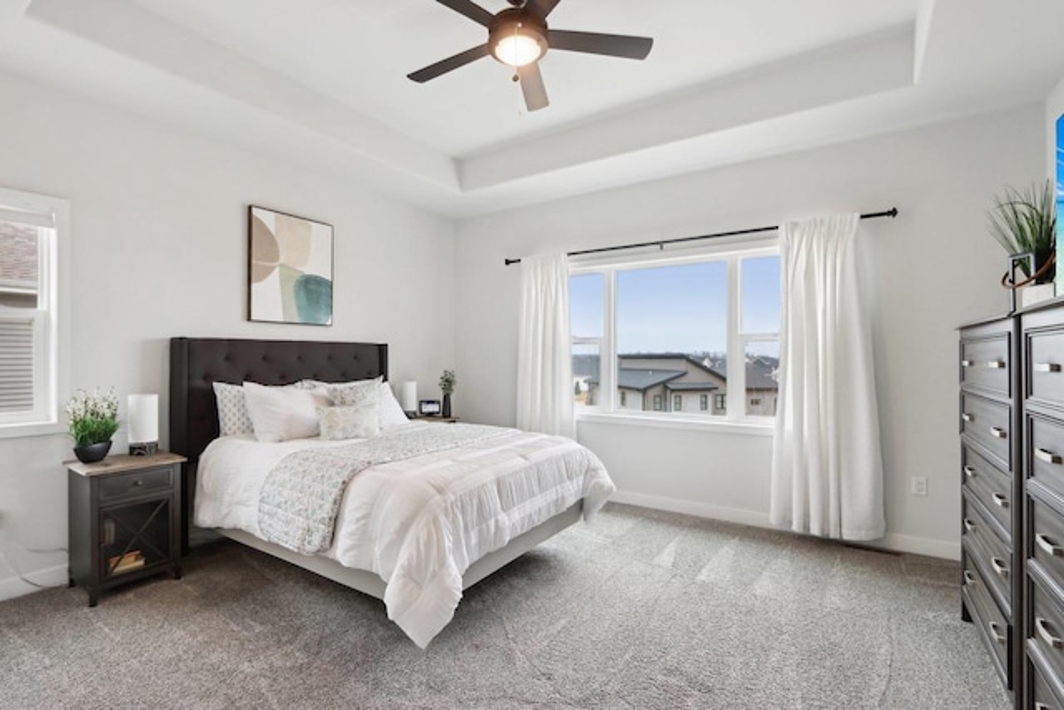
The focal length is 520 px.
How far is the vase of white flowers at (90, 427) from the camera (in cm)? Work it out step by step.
Opposite edges: (93, 391), (93, 463)
Actual size ≈ 37.6 cm
Apparent size = 463 - 391 = 72 px
Distance = focal length * actual size / apparent size = 520 * 37.6 / 72 = 271.6 cm
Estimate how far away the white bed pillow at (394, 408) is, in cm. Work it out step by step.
Opposite edges: (385, 382), (395, 426)
Actual size ≈ 34.3 cm
Apparent size = sqrt((395 - 385)^2 + (426 - 382)^2) = 45 px
Distance = focal length * actual size / apparent size = 520 * 34.3 / 45 = 396.4 cm
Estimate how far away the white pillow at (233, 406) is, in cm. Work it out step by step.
Opposite edges: (229, 383), (237, 437)
Actual size ≈ 34.6 cm
Apparent size = sqrt((237 - 229)^2 + (437 - 383)^2) = 55 px
Distance = focal length * actual size / apparent size = 520 * 34.6 / 55 = 327.1 cm
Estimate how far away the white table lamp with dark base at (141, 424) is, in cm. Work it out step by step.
Opposite edges: (142, 394), (142, 455)
Actual size ≈ 34.4 cm
Apparent size = 455 - 394 = 61 px
Distance = focal length * actual size / apparent size = 520 * 34.4 / 61 = 293.2 cm
